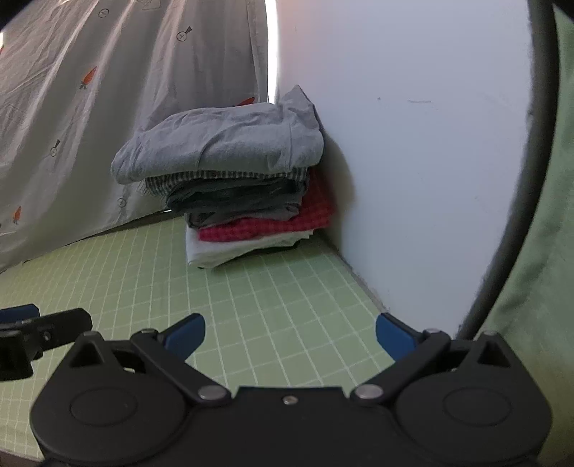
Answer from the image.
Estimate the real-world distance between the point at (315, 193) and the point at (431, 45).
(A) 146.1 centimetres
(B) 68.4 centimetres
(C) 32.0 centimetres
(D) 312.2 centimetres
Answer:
(C)
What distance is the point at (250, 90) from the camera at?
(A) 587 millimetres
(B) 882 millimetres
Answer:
(A)
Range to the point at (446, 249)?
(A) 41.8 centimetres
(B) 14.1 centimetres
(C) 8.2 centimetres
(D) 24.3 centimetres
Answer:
(D)
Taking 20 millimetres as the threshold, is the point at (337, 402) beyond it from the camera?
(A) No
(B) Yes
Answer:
(B)
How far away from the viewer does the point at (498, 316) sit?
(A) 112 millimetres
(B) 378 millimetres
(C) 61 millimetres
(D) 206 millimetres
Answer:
(D)
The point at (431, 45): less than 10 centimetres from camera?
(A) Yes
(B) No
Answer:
(B)
